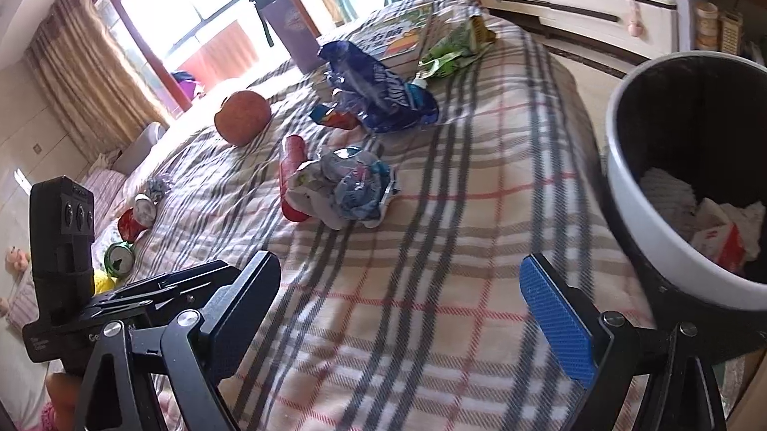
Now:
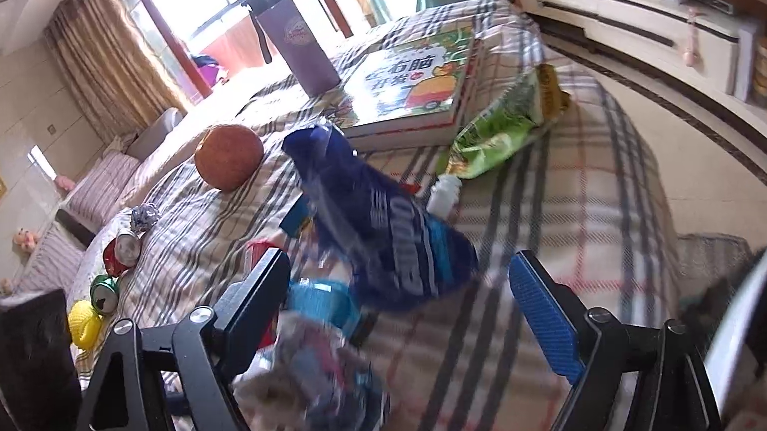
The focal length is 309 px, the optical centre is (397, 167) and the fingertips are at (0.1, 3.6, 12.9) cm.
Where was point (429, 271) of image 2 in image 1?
[410, 101]
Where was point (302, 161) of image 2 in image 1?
[330, 56]
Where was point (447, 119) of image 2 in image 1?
[414, 57]
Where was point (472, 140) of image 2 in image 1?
[431, 58]
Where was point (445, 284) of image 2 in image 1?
[419, 106]
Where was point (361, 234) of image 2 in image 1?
[371, 83]
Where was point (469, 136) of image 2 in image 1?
[429, 57]
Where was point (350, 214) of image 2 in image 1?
[364, 76]
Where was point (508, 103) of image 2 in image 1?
[453, 41]
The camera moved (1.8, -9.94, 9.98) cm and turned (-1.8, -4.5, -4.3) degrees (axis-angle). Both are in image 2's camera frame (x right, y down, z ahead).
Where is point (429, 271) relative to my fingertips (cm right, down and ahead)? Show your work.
Same point in image 1: (410, 101)
Lens distortion: small
Corrected for the turn = (410, 101) rotated by (1.8, 4.5, 4.3) degrees = (440, 92)
Shift in y = 92 - 271 = -179 px
Pixels from centre = 92 - 167 = -75 px
Depth = (focal length × move down - pixels from centre × move ahead) / shift = (309 × (-9.94) - (-75) × 9.98) / (-179) = (-3071.46 - (-748.5)) / (-179) = -2322.96 / (-179) = 13.0 cm
Right of the camera ≈ 1.4 cm
Down from the camera ≈ 4.6 cm
From the fingertips = (right, down, depth) - fingertips = (1.4, 4.6, 13.0) - (0.1, 3.6, 12.9) = (1.3, 1.0, 0.1) cm
Between the fingers? yes
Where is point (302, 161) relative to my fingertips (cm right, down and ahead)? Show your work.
Same point in image 1: (330, 56)
Lens distortion: too large to triangulate
Depth ≈ 14.2 cm
Right of the camera = (x - centre x) × depth / focal length = (302 - 397) × 14.2 / 309 = -4.4 cm
Down from the camera = (y - centre y) × depth / focal length = (161 - 167) × 14.2 / 309 = -0.3 cm
From the fingertips = (right, down, depth) - fingertips = (-4.4, -0.3, 14.2) - (0.1, 3.6, 12.9) = (-4.5, -3.9, 1.3) cm
Between the fingers? no
